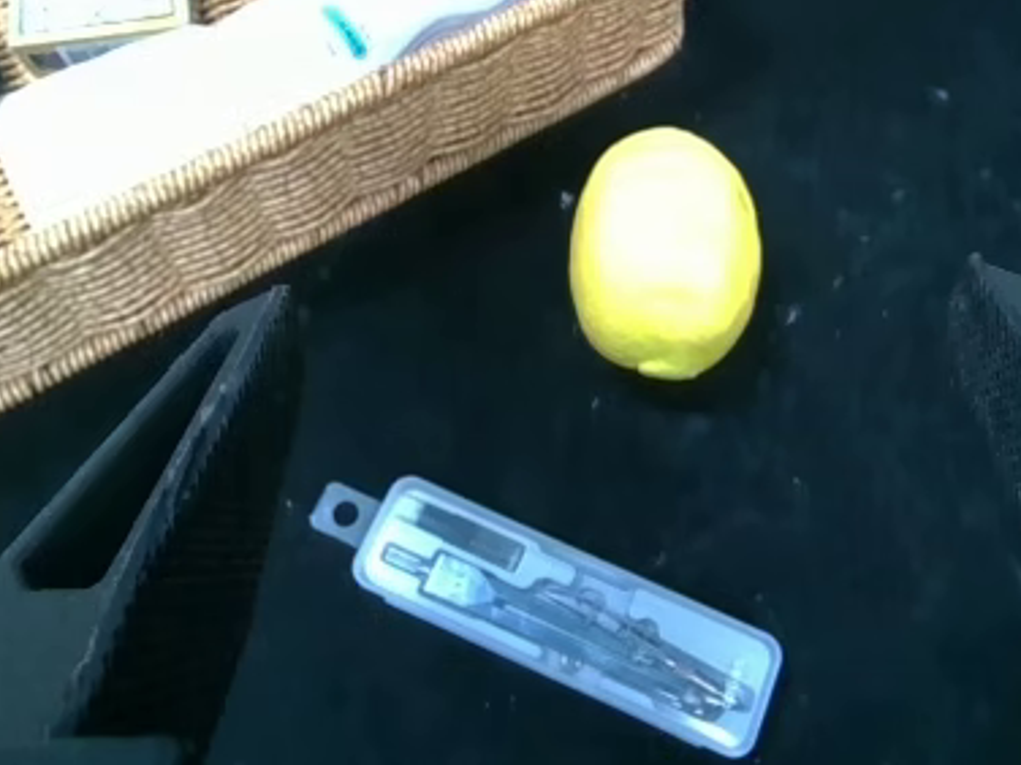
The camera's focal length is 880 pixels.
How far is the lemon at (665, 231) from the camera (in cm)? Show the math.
Real span ≈ 7.8 cm
Opposite edges: (665, 128), (665, 378)
Span in the image = 378 - 128 = 250 px
Distance from the camera = focal length · real span / span in the image = 880 · 7.8 / 250 = 27.5 cm
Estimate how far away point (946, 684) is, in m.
0.264
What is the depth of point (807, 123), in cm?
34.3
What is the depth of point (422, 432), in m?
0.287
